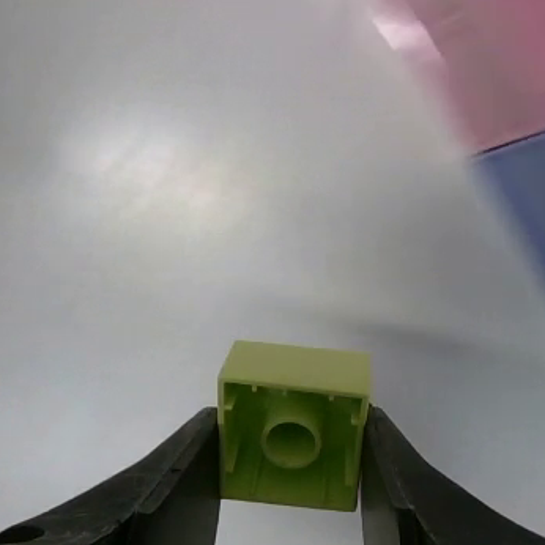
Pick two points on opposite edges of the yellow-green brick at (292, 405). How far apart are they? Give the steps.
Real size: about 3.5 cm
Edges: (283, 503), (298, 347)
Size in the image = sqrt((298 - 283)^2 + (503 - 347)^2) = 157 px
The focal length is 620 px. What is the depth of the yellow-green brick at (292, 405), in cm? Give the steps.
Depth = focal length * real size / size in the image = 620 * 3.5 / 157 = 13.8 cm
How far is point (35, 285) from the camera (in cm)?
22.1
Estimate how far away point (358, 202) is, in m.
0.218
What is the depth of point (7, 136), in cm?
21.0
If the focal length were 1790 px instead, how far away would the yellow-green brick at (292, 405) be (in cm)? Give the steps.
Depth = focal length * real size / size in the image = 1790 * 3.5 / 157 = 39.9 cm
